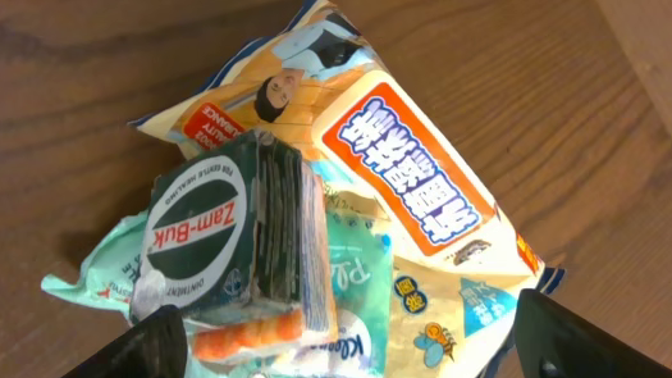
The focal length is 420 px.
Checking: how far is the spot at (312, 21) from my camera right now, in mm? 201 mm
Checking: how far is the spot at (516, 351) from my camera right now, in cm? 25.9 cm
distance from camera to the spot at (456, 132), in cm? 26.9 cm
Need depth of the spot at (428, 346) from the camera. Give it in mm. 193 mm
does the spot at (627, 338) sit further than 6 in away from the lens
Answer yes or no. yes
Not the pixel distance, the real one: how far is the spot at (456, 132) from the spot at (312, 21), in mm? 121 mm
